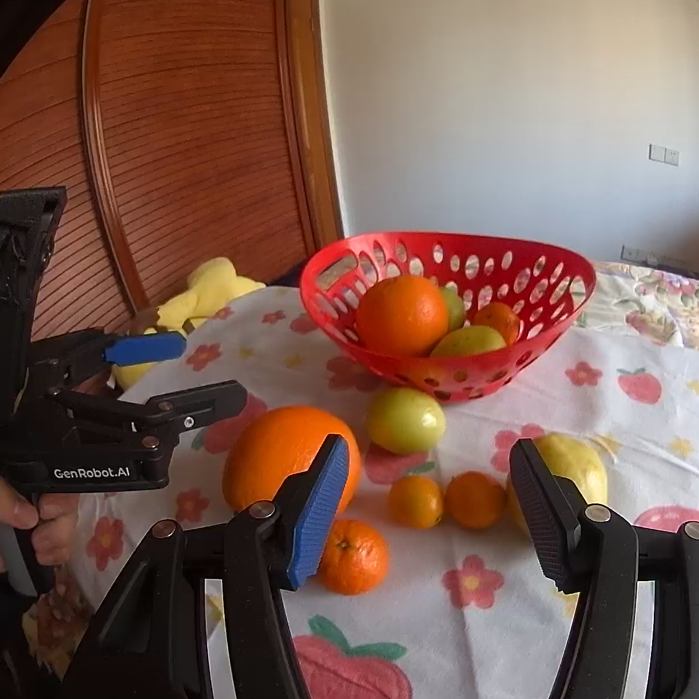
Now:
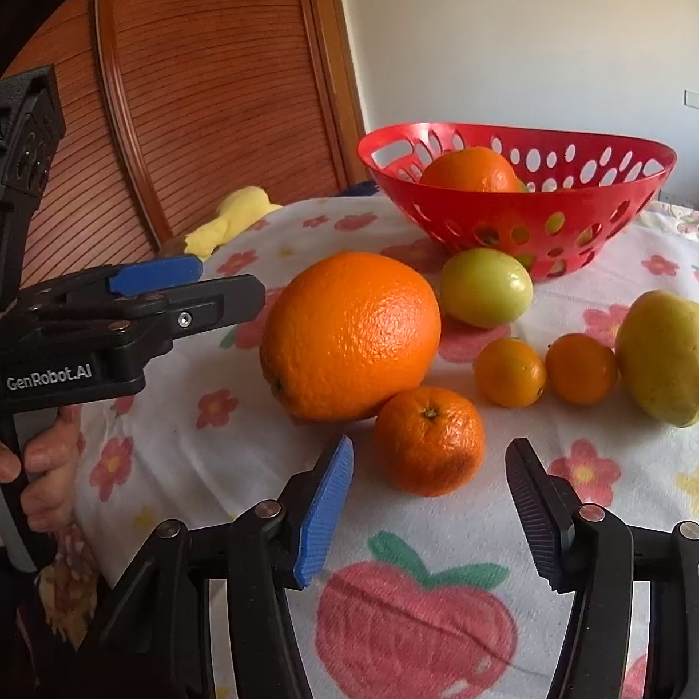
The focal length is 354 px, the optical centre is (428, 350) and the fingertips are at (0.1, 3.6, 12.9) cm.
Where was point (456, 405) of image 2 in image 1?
[362, 539]
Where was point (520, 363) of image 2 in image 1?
[420, 500]
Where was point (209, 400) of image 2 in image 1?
[185, 498]
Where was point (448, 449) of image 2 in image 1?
[356, 570]
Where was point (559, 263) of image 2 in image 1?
[476, 392]
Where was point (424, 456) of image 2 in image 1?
[339, 573]
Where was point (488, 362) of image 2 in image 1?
[396, 497]
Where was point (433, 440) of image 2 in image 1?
[344, 564]
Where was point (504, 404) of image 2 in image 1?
[411, 526]
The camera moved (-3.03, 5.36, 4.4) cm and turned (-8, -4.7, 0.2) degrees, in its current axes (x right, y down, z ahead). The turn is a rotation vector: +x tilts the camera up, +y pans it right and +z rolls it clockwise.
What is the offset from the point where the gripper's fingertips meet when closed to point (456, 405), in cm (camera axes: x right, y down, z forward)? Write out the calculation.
Same point in image 1: (362, 539)
Lens distortion: too large to triangulate
Estimated depth ≈ 13.3 cm
Right of the camera = (x − centre x) × depth ÷ focal length = (456 − 428) × 13.3 ÷ 354 = 1.1 cm
Down from the camera = (y − centre y) × depth ÷ focal length = (405 − 350) × 13.3 ÷ 354 = 2.1 cm
From the fingertips = (right, down, depth) − fingertips = (1.1, 2.1, 13.3) − (0.1, 3.6, 12.9) = (1.0, -1.5, 0.4) cm
Would the fingertips close on that exact spot? maybe
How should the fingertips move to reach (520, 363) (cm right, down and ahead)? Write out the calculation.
Same point in image 1: (420, 500)
Lens distortion: too large to triangulate
Estimated depth ≈ 16.1 cm
Right of the camera = (x − centre x) × depth ÷ focal length = (520 − 428) × 16.1 ÷ 354 = 4.2 cm
Down from the camera = (y − centre y) × depth ÷ focal length = (363 − 350) × 16.1 ÷ 354 = 0.6 cm
From the fingertips = (right, down, depth) − fingertips = (4.2, 0.6, 16.1) − (0.1, 3.6, 12.9) = (4.1, -3.0, 3.2) cm
Would the fingertips close on that exact spot? no
